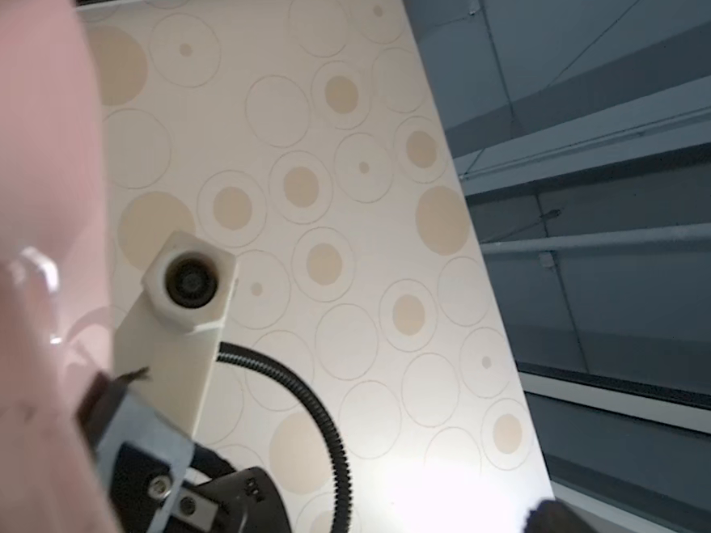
please estimate depth for the surface at <668, 303>
Roughly is fine.
I'd say 270 cm.
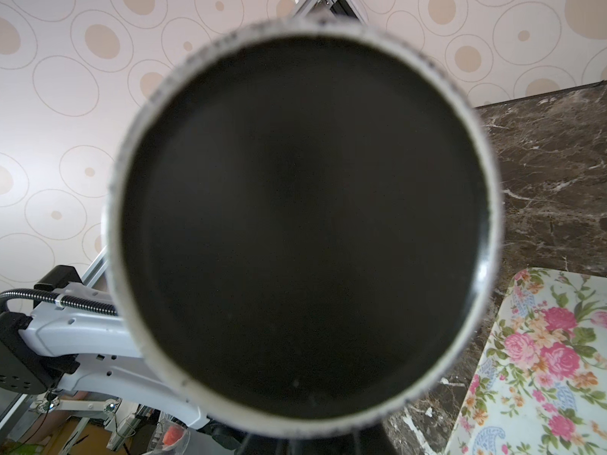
please estimate depth for the surface at <74, 118>
Roughly is fine.
I'd say 56 cm.
